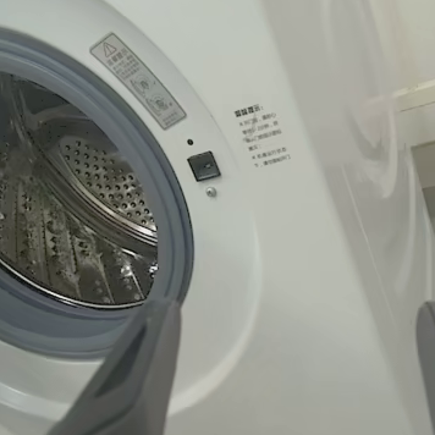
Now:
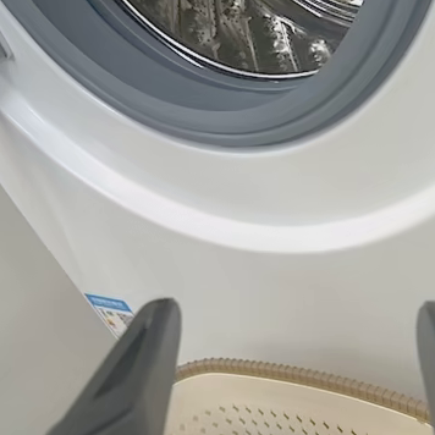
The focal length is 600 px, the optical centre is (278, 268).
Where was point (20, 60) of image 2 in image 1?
out of view
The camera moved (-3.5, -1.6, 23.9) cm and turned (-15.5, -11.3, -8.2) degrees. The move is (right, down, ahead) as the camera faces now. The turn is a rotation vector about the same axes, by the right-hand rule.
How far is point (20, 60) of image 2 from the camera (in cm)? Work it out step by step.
Match in image 1: out of view, so can't triangulate
Depth by eye ≈ 46.2 cm
